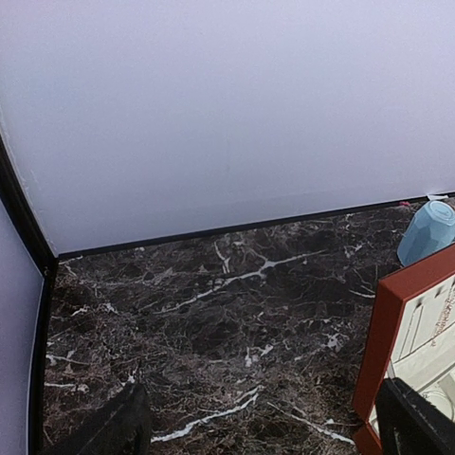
(1) Suppose someone stood far beyond both objects, looking straight back toward the camera. Which would be nearer to them, the blue mug at x=430, y=232 or the box lid at x=445, y=298? Return JSON.
Solution: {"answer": "the blue mug"}
(2) In 'the box lid at x=445, y=298 is ___ the camera than the blue mug at x=430, y=232', which phrase, closer to or farther from, would make the sentence right? Return JSON.
Solution: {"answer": "closer to"}
(3) Starting from the middle of the photo, should the arm slide left or right to touch the box lid at x=445, y=298? Return JSON.
Solution: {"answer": "right"}
(4) Should a person facing the camera turn left to look at the blue mug at x=430, y=232? Return JSON.
Solution: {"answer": "yes"}
